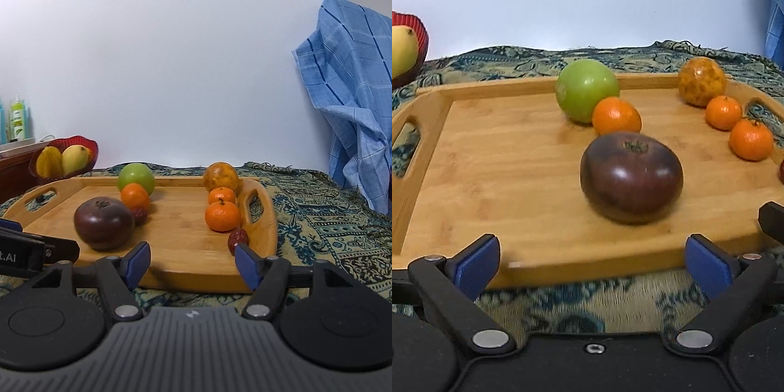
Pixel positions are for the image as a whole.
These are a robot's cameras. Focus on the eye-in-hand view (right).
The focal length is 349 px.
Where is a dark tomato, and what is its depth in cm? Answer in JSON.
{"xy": [631, 178], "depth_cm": 20.1}
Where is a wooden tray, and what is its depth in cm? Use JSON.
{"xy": [424, 215], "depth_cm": 22.2}
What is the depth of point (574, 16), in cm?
68.4
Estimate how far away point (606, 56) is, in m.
0.57
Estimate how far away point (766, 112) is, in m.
0.39
